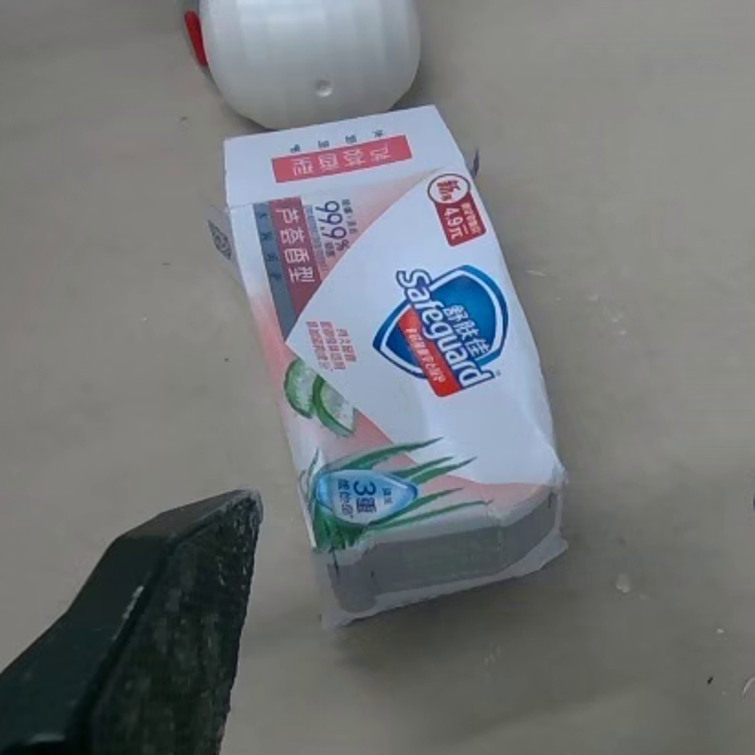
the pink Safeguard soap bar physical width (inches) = 2.0
